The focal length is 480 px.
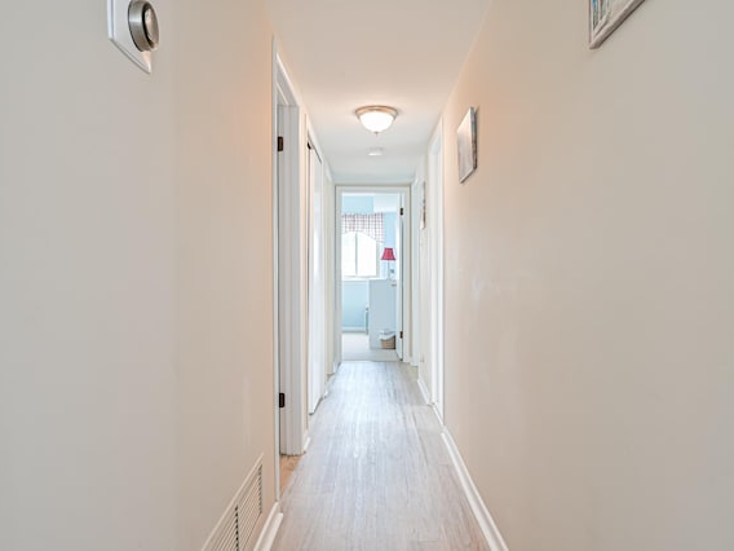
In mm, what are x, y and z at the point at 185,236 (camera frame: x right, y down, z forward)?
(-435, -94, 1158)

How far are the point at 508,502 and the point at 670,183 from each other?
4.71 feet

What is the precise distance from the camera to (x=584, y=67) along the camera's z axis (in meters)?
1.12

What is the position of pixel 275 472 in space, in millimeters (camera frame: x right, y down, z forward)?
(-433, 939, 2290)

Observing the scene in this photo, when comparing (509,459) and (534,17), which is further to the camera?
(509,459)

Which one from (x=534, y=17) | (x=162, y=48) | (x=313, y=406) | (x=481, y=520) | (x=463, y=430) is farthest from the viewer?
(x=313, y=406)

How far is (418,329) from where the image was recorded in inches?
229

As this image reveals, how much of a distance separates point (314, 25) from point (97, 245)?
1809mm

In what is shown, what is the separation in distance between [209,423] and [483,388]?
4.36 feet

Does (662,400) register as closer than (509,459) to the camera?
Yes

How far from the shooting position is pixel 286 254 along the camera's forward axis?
303 centimetres

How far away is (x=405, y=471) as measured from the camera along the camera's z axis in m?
2.83

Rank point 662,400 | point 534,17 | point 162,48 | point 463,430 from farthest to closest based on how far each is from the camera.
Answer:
point 463,430, point 534,17, point 162,48, point 662,400

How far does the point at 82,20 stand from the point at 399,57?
2060 mm

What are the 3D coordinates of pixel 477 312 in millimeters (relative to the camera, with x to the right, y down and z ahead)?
(549, 183, 2363)

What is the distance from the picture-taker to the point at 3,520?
0.59 metres

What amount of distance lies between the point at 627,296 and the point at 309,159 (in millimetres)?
2955

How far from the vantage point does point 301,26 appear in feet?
7.29

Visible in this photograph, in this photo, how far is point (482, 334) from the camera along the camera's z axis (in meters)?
2.25

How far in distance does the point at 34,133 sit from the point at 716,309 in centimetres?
97

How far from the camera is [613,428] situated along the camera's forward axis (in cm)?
98

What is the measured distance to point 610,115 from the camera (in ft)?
3.24
